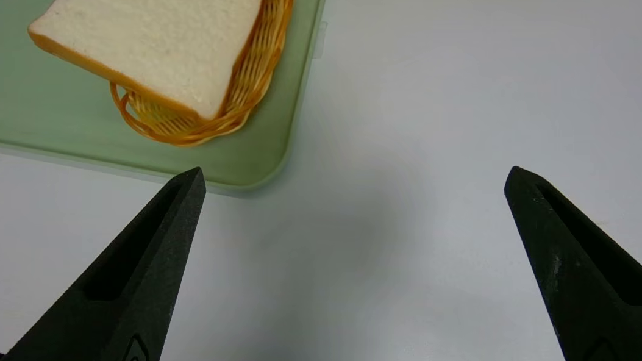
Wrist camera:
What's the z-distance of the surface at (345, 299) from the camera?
24.8 cm

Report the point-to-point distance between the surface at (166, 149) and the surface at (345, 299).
16.4 cm

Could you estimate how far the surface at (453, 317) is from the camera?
23.8 cm

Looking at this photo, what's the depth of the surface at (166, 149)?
28.5 cm

